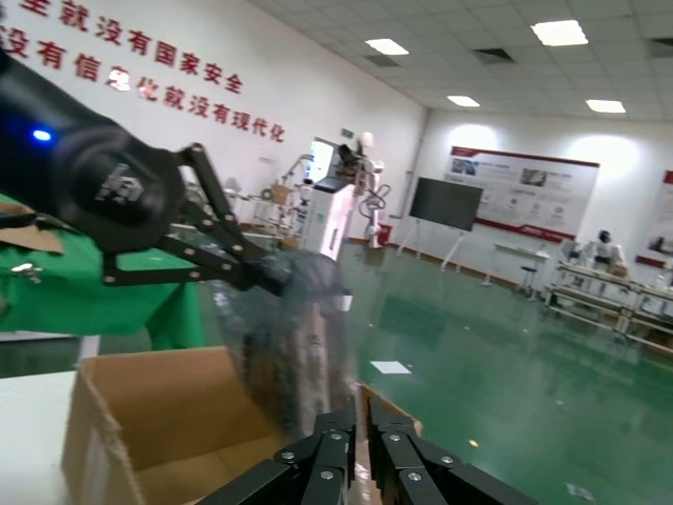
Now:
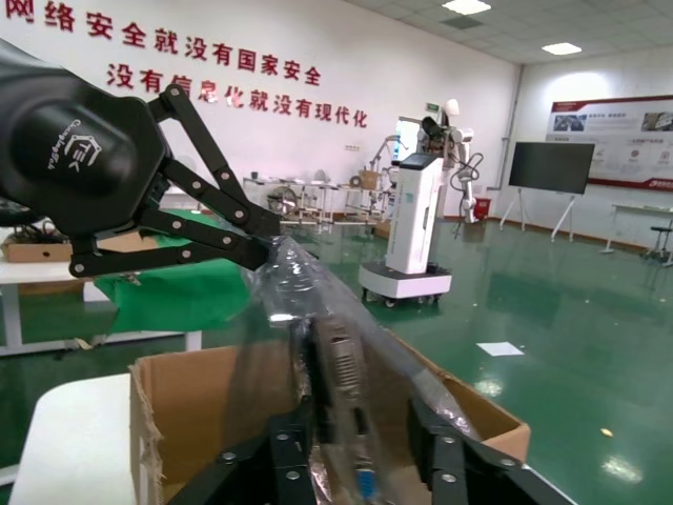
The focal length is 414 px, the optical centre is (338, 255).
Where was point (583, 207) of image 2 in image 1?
[469, 243]
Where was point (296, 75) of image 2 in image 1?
[216, 79]
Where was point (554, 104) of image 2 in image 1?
[453, 148]
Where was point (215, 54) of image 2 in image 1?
[130, 40]
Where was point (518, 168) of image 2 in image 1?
[419, 201]
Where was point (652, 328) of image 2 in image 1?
[515, 354]
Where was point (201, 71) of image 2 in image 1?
[112, 55]
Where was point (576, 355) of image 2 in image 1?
[454, 375]
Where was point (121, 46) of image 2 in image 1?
[17, 9]
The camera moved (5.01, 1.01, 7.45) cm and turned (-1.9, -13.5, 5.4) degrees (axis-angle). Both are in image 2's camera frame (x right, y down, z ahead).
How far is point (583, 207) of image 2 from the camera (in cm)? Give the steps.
Match in image 1: (469, 243)
Lens distortion: small
Without the rotation = (469, 243) rotated by (1.9, 13.5, -5.4) degrees = (585, 208)
Disparity in x = 585 - 583 = 2 px, too small to triangulate
Estimated depth: about 631.5 cm
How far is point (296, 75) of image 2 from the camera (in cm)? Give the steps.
Match in image 1: (216, 79)
Lens distortion: small
Without the rotation = (216, 79) rotated by (1.9, 13.5, -5.4) degrees = (300, 78)
Disparity in x = 300 - 296 = 4 px, too small to triangulate
Estimated depth: about 570.5 cm
